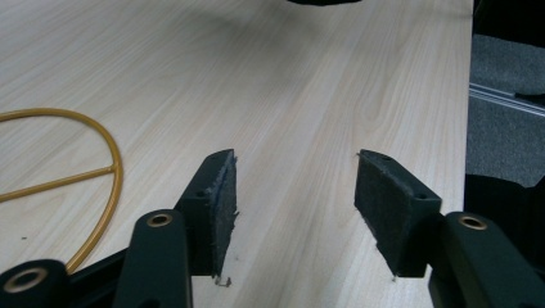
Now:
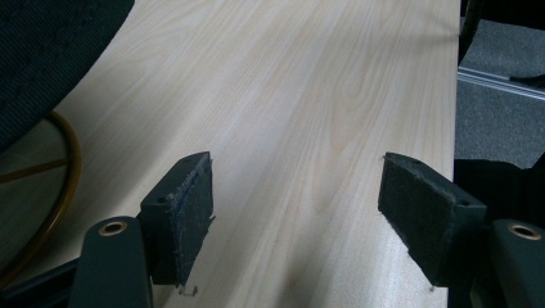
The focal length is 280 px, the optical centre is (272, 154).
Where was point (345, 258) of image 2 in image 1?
[365, 270]
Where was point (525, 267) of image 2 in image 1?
on the gripper
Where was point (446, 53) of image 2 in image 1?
[458, 79]
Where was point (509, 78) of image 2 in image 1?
[514, 95]
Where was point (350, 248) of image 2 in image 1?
[369, 261]
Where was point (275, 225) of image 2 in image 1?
[302, 237]
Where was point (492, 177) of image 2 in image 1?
[498, 197]
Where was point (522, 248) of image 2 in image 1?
on the gripper
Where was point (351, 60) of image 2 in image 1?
[369, 84]
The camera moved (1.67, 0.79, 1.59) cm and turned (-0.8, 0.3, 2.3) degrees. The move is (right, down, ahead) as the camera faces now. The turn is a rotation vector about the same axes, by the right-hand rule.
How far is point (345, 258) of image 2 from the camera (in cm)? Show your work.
In image 1: (365, 270)
Lens distortion: small
Corrected for the turn = (365, 270) rotated by (0.8, -0.3, -2.3) degrees = (367, 261)
Disparity in x = 367 - 345 = 22 px
Pixels from centre = 367 - 272 = 95 px
Depth = (focal length · move right - pixels from centre · move ahead) / disparity = (280 · 1.67 - 95 · 1.59) / 22 = (467.6 - 151.05) / 22 = 316.55 / 22 = 14.4 cm
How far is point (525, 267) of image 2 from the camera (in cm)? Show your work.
In image 1: it moves with the camera, so can't triangulate
Estimated depth ≈ 5.4 cm
